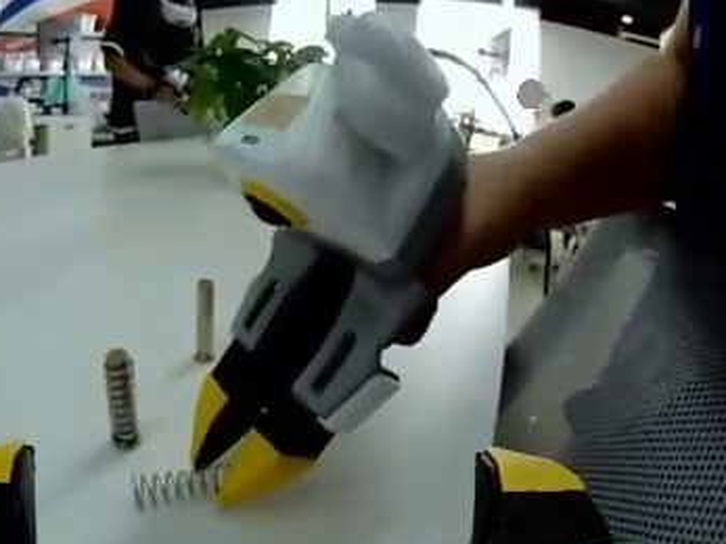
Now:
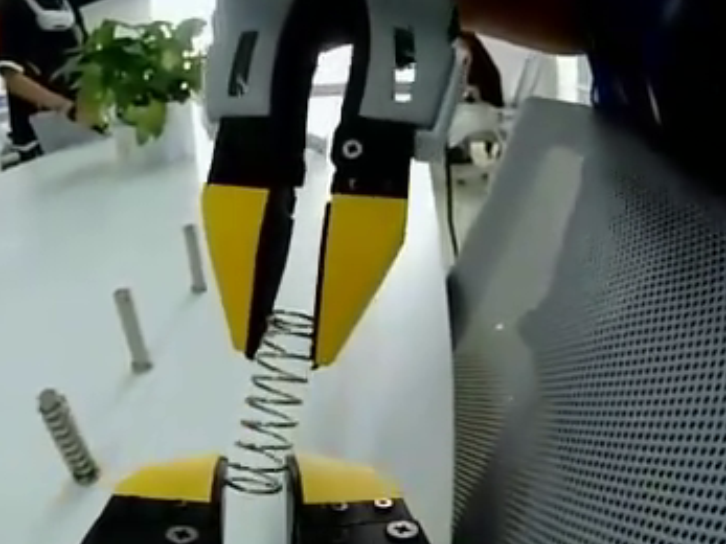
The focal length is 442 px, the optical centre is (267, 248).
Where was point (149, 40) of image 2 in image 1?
[269, 57]
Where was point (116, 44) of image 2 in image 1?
[236, 53]
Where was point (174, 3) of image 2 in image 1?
[294, 28]
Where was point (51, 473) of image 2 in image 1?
[94, 428]
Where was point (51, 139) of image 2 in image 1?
[151, 128]
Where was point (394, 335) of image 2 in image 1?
[446, 388]
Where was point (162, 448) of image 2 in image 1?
hidden
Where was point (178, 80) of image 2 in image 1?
hidden
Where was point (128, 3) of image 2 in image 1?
[250, 18]
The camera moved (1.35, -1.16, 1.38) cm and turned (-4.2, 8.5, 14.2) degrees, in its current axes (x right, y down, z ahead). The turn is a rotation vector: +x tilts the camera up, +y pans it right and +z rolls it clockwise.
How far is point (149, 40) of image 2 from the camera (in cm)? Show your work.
Match in image 1: (269, 57)
Lens distortion: too large to triangulate
Depth ≈ 76.4 cm
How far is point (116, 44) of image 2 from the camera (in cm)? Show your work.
Match in image 1: (236, 53)
Lens distortion: too large to triangulate
Depth ≈ 76.5 cm
